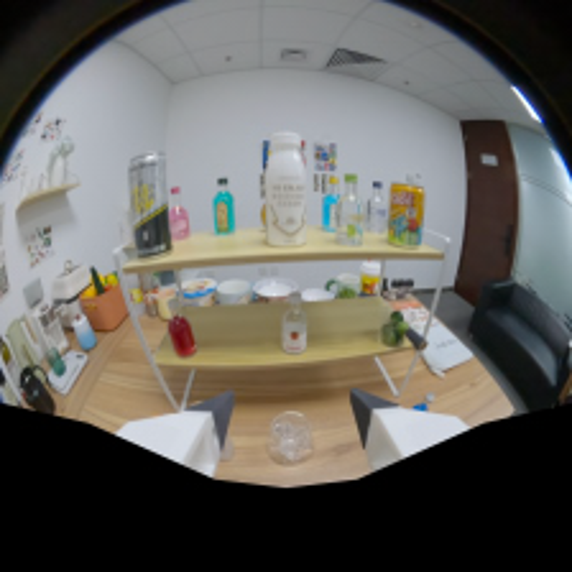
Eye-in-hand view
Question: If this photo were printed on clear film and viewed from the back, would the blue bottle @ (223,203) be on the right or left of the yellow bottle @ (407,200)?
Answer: right

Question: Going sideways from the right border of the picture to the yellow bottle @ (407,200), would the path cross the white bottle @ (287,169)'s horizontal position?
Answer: no

